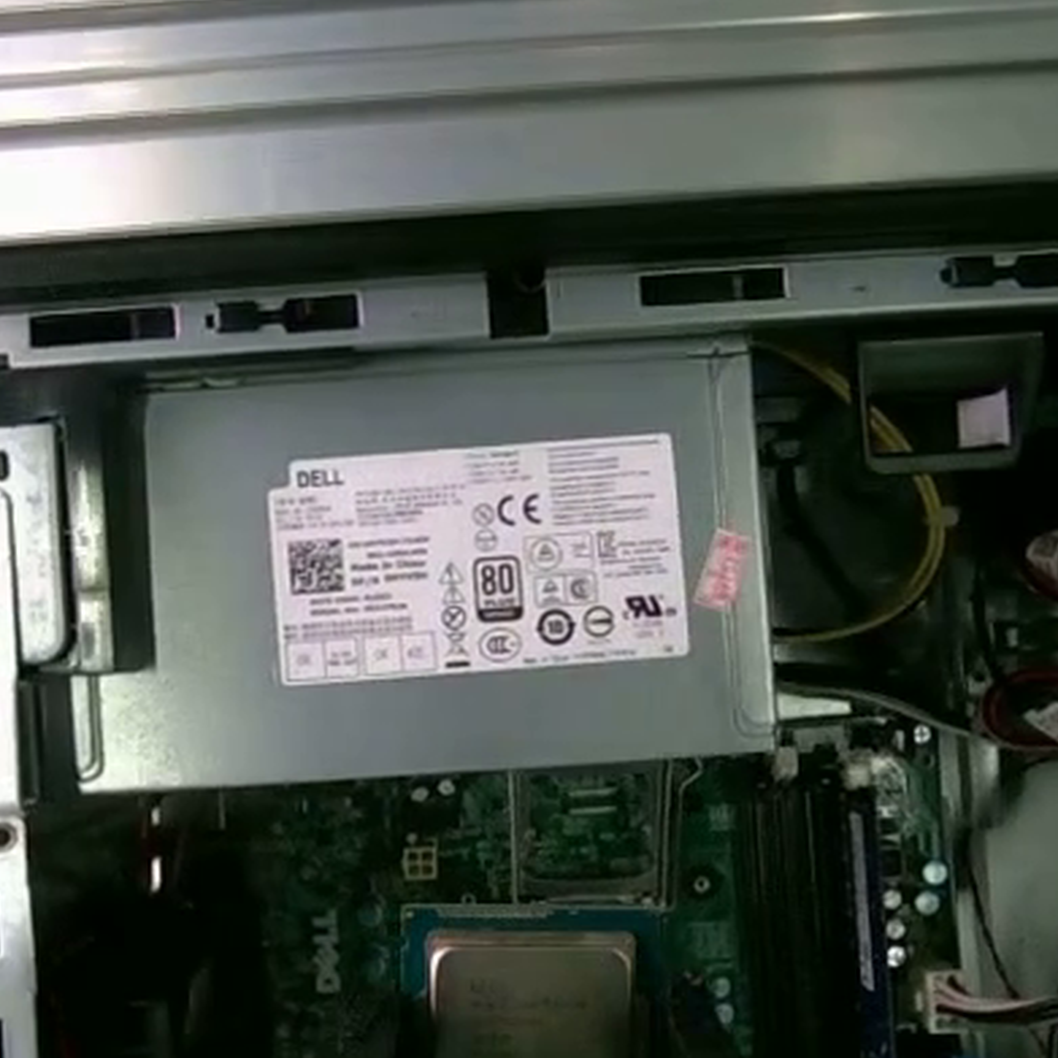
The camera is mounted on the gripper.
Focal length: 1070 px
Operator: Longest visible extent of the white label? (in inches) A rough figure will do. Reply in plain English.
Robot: The longest visible dimension of the white label is 3 in.
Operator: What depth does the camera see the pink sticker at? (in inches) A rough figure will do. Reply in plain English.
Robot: The estimated depth of the pink sticker from the camera is 8 in.
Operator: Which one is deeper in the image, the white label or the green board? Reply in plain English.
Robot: Looking at the green board and the white label, the one further back is the green board.
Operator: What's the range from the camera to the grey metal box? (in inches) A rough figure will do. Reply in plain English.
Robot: Seen from the camera, the grey metal box lies at a depth of 8 in.
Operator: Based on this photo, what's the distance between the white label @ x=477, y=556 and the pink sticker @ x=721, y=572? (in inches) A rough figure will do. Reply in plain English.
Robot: The pink sticker lies at a distance from the white label of about 2 in.
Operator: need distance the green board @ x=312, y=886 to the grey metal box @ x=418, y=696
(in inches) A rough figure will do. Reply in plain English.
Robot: distance from the green board to the grey metal box is roughly 6 in
